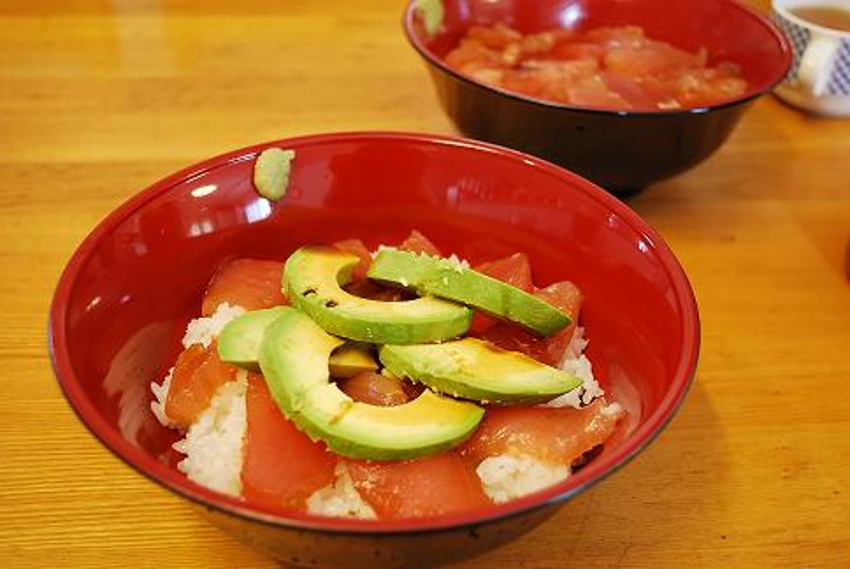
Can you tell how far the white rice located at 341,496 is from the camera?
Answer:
353 mm
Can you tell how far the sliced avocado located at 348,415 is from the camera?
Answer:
343 mm
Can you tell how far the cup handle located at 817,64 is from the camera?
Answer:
561 mm
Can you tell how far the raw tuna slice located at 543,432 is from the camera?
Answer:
363 mm
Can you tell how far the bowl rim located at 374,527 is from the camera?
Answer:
306 mm
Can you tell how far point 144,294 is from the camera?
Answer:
395 mm
